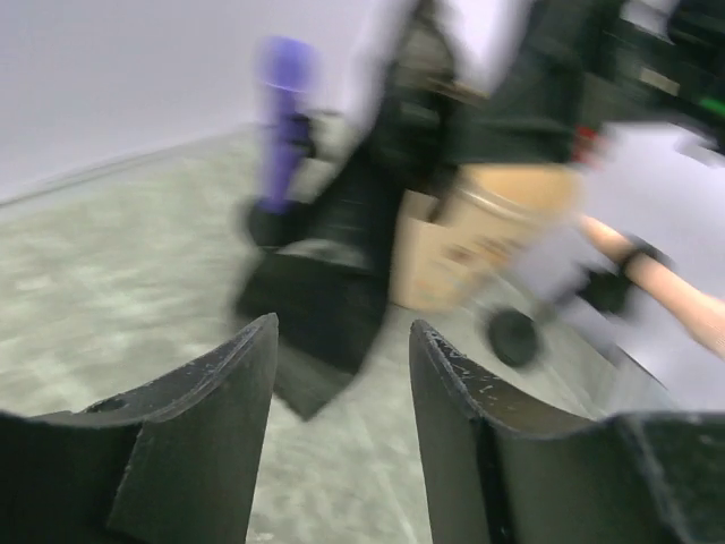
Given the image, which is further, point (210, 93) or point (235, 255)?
point (210, 93)

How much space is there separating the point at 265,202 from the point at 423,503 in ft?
1.355

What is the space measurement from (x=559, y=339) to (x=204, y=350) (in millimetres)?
573

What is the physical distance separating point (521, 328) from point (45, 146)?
0.704 m

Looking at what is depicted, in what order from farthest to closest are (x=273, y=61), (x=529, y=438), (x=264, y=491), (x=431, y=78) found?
(x=264, y=491)
(x=273, y=61)
(x=431, y=78)
(x=529, y=438)

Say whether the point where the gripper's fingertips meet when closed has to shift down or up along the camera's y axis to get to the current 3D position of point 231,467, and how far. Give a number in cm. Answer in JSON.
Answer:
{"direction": "down", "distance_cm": 2.4}

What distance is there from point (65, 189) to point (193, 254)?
0.178 meters

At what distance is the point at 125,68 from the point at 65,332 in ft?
1.043

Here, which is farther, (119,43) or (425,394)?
(119,43)

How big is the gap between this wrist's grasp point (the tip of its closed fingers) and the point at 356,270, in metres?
0.132

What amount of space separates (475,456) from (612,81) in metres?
0.265

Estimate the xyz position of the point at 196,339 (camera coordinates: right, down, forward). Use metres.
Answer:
(-0.188, 0.074, 0.505)

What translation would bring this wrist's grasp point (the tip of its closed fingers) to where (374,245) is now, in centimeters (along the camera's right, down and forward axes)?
(1.4, -3.6, 12.6)

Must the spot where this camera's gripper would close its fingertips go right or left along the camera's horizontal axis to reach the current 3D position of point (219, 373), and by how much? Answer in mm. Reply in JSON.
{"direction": "left", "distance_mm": 24}

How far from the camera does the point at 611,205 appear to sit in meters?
0.699

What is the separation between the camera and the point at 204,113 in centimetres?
68.3

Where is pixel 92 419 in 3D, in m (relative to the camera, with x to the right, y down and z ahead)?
(-0.040, 0.021, 0.065)

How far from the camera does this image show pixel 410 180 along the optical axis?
0.262m

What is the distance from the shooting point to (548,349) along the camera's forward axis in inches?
28.60

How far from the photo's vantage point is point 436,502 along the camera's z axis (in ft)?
0.310

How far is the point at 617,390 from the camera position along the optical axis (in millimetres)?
734

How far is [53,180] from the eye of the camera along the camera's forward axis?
21.96 inches

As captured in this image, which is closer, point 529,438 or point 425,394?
point 529,438

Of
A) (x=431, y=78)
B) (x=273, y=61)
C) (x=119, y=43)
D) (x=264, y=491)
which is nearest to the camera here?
(x=431, y=78)

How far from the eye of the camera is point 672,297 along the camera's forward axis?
1.532 ft

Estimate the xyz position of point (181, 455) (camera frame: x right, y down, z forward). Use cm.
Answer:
(-2.8, 2.8, 6.9)

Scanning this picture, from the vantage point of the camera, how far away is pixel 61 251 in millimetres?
505
